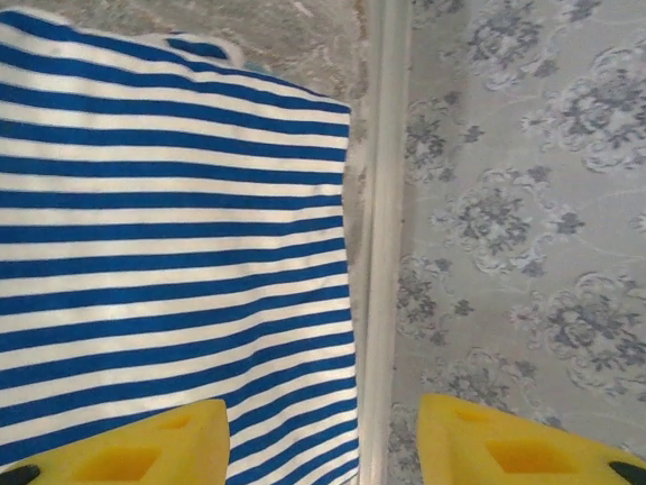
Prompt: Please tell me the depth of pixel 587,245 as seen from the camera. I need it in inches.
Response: Looking through the camera, pixel 587,245 is about 9.1 in away.

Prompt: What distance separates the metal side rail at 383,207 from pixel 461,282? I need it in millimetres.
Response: The distance separating the metal side rail at 383,207 and pixel 461,282 is roughly 75 mm.

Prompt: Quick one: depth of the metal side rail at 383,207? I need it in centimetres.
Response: The estimated depth of the metal side rail at 383,207 from the camera is 28.2 cm.

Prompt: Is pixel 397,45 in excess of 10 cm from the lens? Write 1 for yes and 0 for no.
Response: 1

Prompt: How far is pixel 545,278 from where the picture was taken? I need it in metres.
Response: Measured from the camera, pixel 545,278 is 0.248 m away.

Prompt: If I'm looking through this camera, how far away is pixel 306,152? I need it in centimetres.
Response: In this image, the depth of pixel 306,152 is roughly 16.9 cm.

